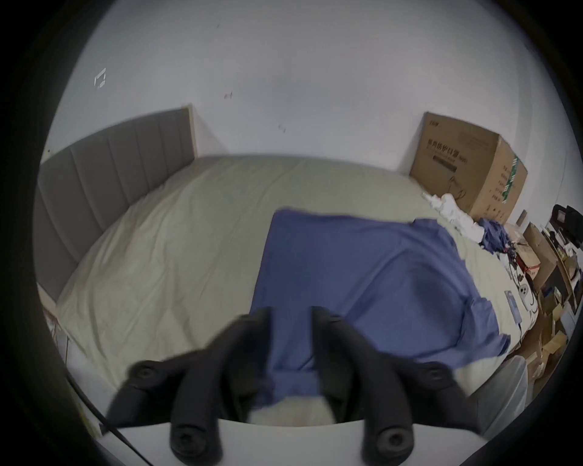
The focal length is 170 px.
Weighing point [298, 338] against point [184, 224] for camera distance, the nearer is point [298, 338].
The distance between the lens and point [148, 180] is 22.7 inches.
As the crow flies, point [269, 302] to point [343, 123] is 40.8 inches.
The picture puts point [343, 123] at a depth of 34.1 inches.
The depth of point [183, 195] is 21.6 inches.
